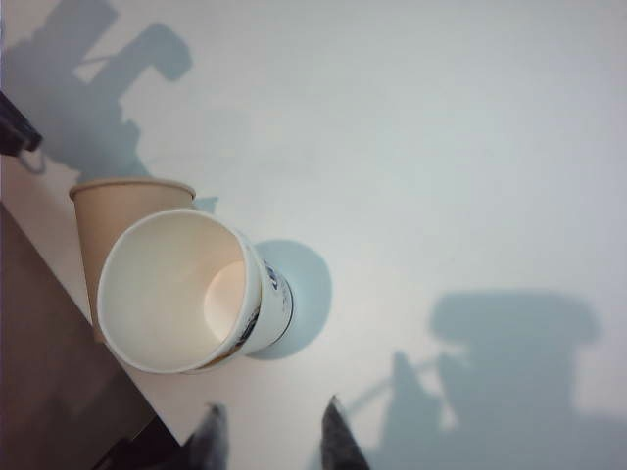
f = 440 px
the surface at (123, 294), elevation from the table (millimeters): 99
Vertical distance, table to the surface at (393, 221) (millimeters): 0
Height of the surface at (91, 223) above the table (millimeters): 69
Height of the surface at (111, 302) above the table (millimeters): 107
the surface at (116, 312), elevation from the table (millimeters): 104
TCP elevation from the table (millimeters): 190
